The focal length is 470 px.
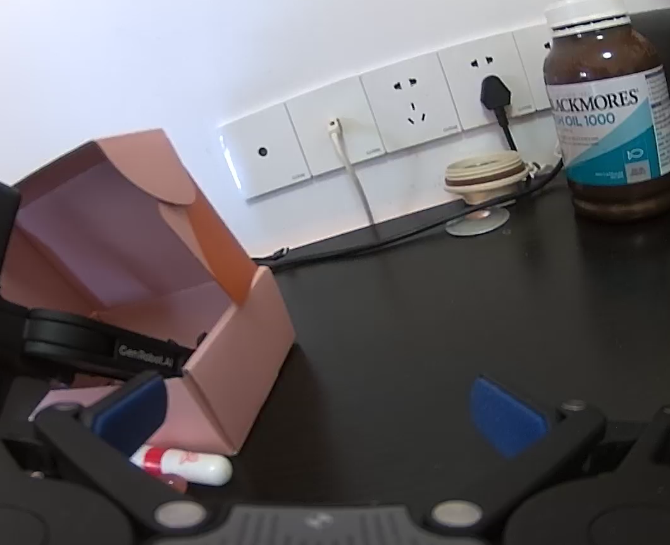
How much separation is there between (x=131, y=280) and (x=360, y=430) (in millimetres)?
206

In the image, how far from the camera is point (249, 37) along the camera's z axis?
456 millimetres

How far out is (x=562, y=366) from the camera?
204 millimetres

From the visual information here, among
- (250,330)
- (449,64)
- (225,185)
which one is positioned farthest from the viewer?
(225,185)

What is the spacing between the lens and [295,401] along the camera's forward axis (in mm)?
258

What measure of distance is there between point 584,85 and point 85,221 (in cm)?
35.5

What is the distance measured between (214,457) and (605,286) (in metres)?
0.24

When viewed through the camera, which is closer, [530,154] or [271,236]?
[530,154]

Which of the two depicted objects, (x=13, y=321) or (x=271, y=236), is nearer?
(x=13, y=321)

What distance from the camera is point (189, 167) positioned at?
20.53 inches

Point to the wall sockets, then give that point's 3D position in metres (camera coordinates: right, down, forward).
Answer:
[376, 126], at (0.044, -0.153, 0.473)

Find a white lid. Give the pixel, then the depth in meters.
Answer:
[588, 11], 0.253 meters

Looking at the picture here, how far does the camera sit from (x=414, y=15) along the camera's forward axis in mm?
426

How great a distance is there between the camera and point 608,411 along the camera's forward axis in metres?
0.17

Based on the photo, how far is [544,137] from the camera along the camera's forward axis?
1.478 feet

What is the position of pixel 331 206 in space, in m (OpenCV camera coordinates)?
(-0.003, -0.074, 0.516)

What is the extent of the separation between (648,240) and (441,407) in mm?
192

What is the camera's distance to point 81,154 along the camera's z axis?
190 mm

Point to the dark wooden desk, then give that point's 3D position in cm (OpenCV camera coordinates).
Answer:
(503,302), at (10.3, 1.9, 27.5)

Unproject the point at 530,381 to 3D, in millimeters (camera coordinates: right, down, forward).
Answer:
(93, 52, 204)

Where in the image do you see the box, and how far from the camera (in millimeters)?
[244, 352], 253 millimeters

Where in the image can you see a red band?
[153,460]
